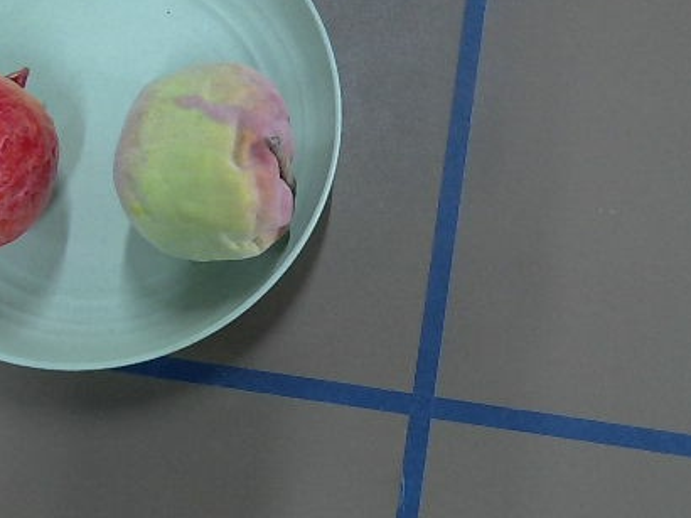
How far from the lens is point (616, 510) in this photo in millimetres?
356

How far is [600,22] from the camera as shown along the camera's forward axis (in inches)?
15.78

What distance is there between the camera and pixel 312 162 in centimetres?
35.8

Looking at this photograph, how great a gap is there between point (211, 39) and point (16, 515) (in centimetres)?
24.2

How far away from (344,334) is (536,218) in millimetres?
108

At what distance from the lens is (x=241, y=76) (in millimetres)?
318

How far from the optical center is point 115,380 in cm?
35.5

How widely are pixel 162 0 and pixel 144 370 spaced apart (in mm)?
180

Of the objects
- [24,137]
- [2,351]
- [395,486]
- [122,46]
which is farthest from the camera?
[122,46]

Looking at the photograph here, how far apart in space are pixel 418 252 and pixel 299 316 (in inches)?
2.55

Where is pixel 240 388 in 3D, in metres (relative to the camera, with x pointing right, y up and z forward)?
(-0.049, -0.060, 0.357)

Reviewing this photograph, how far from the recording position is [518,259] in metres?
0.376

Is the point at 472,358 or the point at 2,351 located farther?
the point at 472,358

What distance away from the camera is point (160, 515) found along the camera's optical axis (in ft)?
1.129

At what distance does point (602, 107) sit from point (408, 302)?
137 millimetres

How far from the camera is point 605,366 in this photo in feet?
1.207

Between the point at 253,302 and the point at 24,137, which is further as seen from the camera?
the point at 253,302

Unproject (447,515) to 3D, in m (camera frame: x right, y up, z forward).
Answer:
(0.047, -0.117, 0.351)

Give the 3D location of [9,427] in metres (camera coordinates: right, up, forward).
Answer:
(-0.155, -0.078, 0.348)

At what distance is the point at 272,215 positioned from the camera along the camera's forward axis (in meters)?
0.320

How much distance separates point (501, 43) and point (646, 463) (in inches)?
8.39

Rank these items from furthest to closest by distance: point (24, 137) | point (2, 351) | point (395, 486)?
point (395, 486) → point (2, 351) → point (24, 137)

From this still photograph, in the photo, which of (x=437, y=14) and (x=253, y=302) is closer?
(x=253, y=302)
